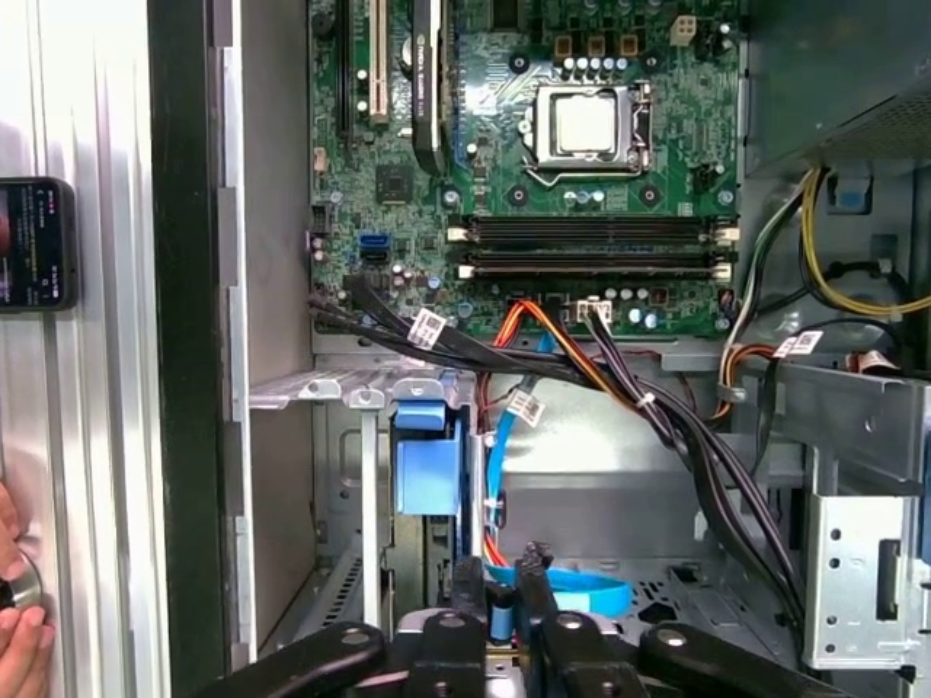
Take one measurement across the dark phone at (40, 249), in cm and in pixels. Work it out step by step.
Real span: about 8.1 cm
Edge pixels: (40, 176), (40, 311)
Span in the image = 311 - 176 = 135 px
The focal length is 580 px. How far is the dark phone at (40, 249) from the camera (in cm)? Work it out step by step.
Depth = focal length * real span / span in the image = 580 * 8.1 / 135 = 34.8 cm
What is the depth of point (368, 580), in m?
0.206
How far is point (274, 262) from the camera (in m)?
0.272
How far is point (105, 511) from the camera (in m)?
0.367
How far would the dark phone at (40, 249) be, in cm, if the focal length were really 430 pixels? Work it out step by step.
Depth = focal length * real span / span in the image = 430 * 8.1 / 135 = 25.8 cm
